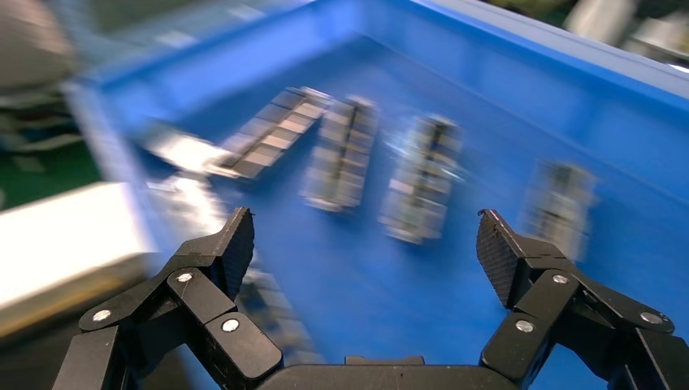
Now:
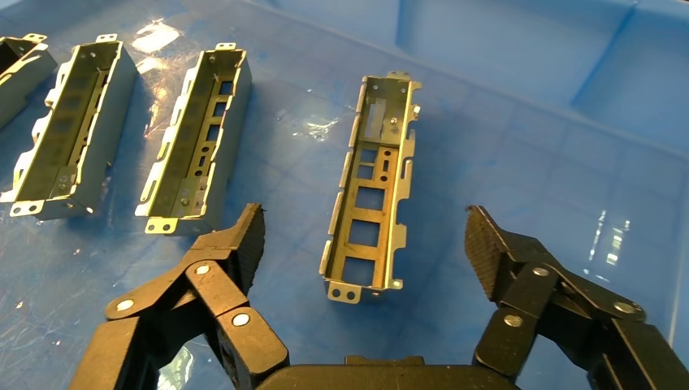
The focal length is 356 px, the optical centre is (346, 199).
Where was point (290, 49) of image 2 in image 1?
[478, 120]
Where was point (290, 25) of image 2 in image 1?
[480, 101]
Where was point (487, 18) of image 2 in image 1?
[654, 128]
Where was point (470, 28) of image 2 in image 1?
[635, 132]
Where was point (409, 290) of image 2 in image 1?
hidden
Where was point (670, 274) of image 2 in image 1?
out of view
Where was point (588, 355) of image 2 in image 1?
on the gripper
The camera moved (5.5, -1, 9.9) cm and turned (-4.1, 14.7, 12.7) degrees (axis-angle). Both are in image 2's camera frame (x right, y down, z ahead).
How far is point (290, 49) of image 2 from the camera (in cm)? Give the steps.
In image 1: (478, 120)
Lens distortion: small
Corrected for the turn = (478, 120) rotated by (4.1, -14.7, -12.7) degrees = (361, 81)
Shift in x = 361 - 290 = 71 px
Pixels from centre = 361 - 346 = 15 px
Depth = (focal length · move right - pixels from centre · move ahead) / shift = (356 · 5.5 - 15 · 9.9) / 71 = (1958 - 148.5) / 71 = 1809.5 / 71 = 25.5 cm
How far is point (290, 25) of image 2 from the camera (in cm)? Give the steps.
In image 1: (480, 101)
Lens distortion: small
Corrected for the turn = (480, 101) rotated by (4.1, -14.7, -12.7) degrees = (359, 62)
Shift in x = 359 - 290 = 69 px
Pixels from centre = 359 - 346 = 13 px
Depth = (focal length · move right - pixels from centre · move ahead) / shift = (356 · 5.5 - 13 · 9.9) / 69 = (1958 - 128.7) / 69 = 1829.3 / 69 = 26.5 cm
